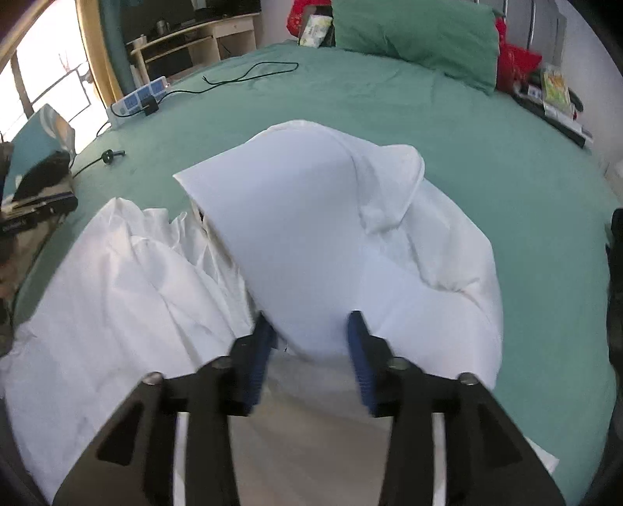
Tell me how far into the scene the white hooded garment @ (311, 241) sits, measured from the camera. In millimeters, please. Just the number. 137
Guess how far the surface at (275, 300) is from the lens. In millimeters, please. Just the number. 120
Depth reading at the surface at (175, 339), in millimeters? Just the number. 138
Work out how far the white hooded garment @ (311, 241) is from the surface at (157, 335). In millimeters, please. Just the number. 126
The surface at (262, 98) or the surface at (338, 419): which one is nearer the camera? surface at (338, 419)
